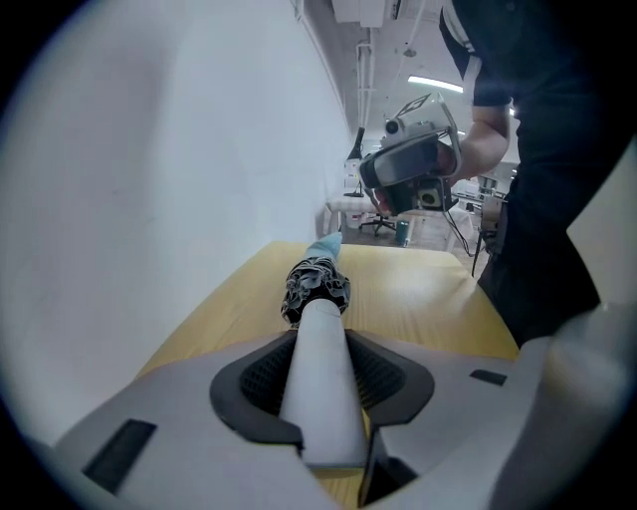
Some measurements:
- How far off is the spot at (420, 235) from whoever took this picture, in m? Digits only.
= 2.194
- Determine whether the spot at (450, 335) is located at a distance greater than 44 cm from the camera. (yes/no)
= No
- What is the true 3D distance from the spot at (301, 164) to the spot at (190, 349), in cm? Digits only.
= 92.4
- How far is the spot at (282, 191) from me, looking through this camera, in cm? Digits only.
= 63.1
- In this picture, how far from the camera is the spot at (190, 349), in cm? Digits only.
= 19.4
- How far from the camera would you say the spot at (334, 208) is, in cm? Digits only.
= 101.8
